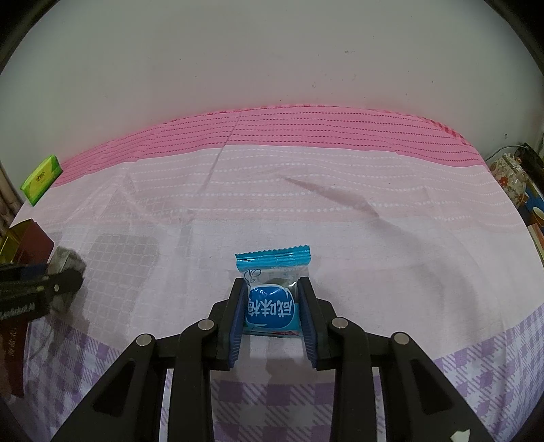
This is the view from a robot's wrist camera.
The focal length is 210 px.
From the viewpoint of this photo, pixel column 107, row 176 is 24.1 cm away.
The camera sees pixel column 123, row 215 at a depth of 17.8 cm.
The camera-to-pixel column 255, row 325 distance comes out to 9.6 cm.
